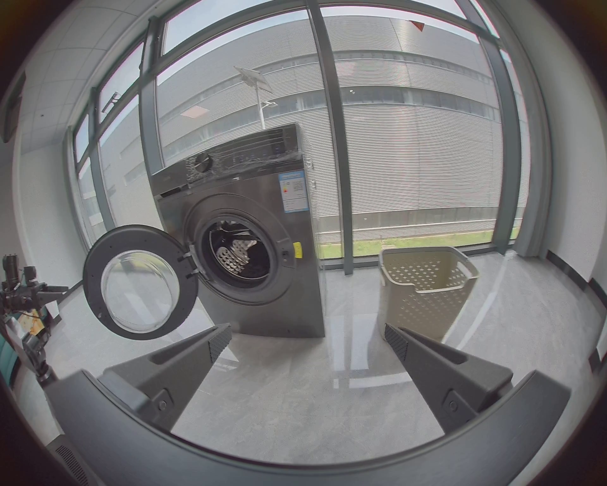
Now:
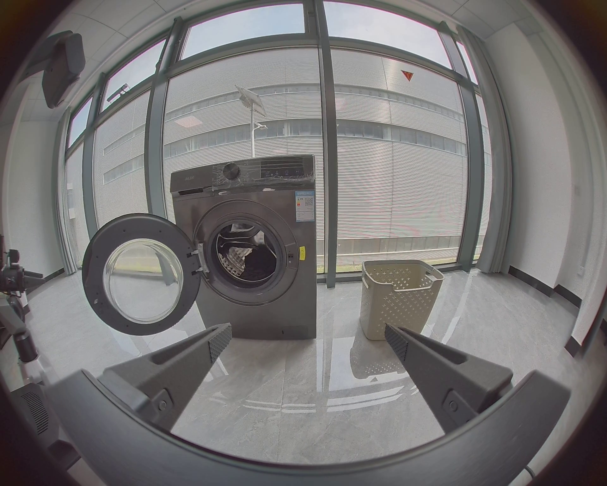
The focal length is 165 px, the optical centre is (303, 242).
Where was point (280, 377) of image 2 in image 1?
[283, 380]
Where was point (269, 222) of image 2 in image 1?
[256, 216]
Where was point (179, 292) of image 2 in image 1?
[175, 298]
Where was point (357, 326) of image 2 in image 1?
[375, 320]
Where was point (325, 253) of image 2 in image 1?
[341, 235]
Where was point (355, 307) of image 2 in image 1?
[373, 299]
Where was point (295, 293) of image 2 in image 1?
[296, 293]
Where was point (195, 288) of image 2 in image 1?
[193, 290]
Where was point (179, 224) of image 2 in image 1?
[166, 228]
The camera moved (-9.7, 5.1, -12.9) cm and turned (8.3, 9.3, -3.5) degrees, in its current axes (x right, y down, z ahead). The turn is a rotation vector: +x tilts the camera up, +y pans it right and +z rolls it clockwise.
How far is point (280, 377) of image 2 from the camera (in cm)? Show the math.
Match in image 1: (283, 380)
Lens distortion: too large to triangulate
Depth by eye: about 56.0 cm
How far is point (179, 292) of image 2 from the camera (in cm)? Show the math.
Match in image 1: (175, 298)
Lens distortion: too large to triangulate
Depth by eye: about 52.7 cm
